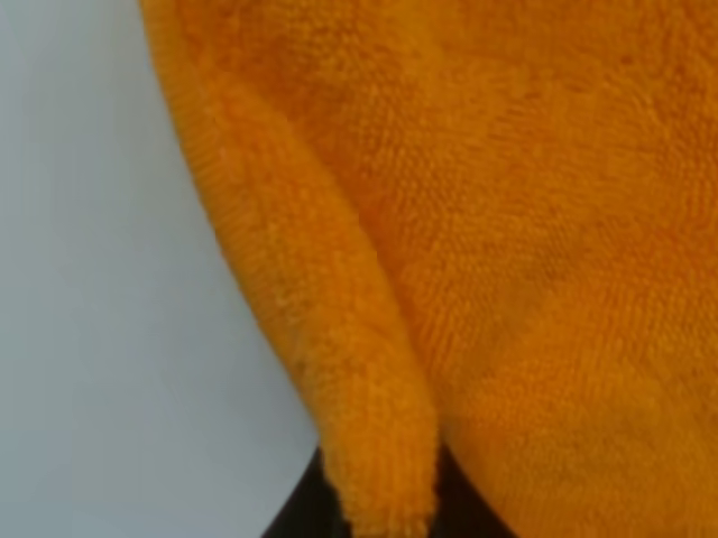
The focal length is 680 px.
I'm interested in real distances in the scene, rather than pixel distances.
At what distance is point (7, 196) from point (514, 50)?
0.088 metres

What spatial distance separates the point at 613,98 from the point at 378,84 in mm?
37

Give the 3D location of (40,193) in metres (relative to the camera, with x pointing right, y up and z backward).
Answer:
(-0.055, 0.013, -0.119)

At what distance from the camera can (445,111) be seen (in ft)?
0.346

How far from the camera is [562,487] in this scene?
123mm

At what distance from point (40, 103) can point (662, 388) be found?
0.115m

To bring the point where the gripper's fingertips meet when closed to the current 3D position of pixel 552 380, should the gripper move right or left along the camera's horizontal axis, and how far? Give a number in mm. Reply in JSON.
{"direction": "right", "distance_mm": 30}

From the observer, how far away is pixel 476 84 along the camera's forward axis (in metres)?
0.106

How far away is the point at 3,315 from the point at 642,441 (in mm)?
118

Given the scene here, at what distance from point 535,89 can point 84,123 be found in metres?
0.074

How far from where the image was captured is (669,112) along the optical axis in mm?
107

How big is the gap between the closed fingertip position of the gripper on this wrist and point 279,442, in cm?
2.3

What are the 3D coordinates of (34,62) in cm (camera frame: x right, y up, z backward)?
(-5.3, 3.4, -11.3)

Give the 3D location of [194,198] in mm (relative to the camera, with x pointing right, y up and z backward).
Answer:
(-29, 12, -119)

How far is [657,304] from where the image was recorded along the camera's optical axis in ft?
0.375

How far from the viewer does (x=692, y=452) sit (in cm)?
12.1

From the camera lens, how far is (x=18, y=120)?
0.115 m

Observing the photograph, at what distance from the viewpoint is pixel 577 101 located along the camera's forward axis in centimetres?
10.7

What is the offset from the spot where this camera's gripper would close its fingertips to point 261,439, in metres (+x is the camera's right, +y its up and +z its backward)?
(-0.022, -0.003, -0.013)

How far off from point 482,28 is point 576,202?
0.102 feet

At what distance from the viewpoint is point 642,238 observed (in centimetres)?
11.2

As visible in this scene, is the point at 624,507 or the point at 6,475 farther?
the point at 6,475
